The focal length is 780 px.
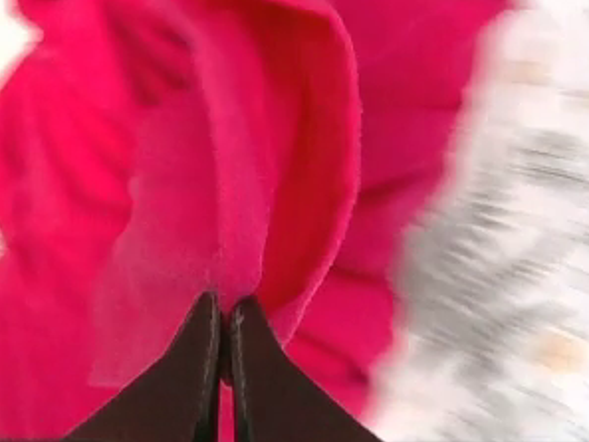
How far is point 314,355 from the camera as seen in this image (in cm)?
31.2

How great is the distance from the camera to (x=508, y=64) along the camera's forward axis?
0.997 ft

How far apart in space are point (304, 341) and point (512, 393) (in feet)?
0.277

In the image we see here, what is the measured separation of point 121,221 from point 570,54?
0.183 meters

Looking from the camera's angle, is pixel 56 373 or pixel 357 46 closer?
pixel 357 46

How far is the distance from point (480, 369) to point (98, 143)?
6.97 inches

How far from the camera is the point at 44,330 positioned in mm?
316

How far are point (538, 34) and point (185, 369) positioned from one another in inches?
9.59

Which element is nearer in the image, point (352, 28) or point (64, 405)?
point (352, 28)

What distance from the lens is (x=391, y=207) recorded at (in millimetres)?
302

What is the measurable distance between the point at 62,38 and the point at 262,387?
251 millimetres

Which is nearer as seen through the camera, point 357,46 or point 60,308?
point 357,46

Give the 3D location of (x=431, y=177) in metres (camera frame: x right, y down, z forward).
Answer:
(0.052, -0.017, 0.303)

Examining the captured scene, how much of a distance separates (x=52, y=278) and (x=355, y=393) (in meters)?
0.132

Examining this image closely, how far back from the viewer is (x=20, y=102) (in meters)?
0.320

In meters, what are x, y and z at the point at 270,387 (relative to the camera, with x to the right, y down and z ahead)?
(-0.003, 0.020, 0.096)

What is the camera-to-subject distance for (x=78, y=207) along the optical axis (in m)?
0.310

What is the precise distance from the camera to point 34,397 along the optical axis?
0.319 meters

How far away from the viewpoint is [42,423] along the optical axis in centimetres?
31.9

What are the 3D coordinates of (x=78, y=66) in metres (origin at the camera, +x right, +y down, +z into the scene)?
(-0.087, -0.062, 0.308)

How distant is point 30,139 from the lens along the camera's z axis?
31.5cm
